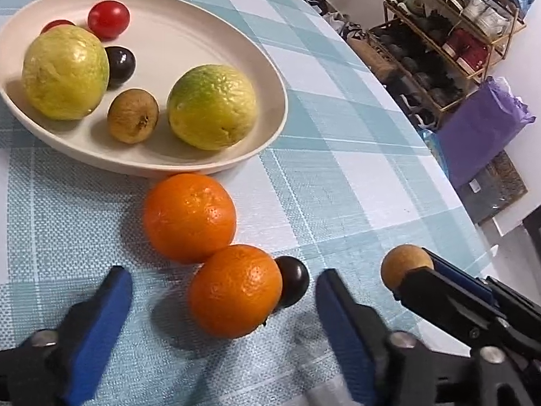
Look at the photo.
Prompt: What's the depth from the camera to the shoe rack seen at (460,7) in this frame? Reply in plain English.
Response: The camera sees the shoe rack seen at (460,7) at a depth of 132.5 centimeters.

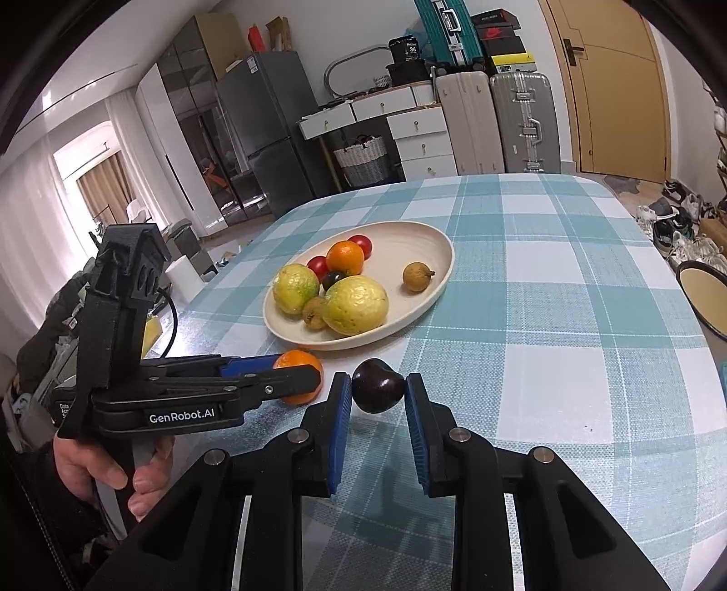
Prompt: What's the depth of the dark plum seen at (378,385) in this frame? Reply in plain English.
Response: The camera sees the dark plum seen at (378,385) at a depth of 12.8 centimeters.

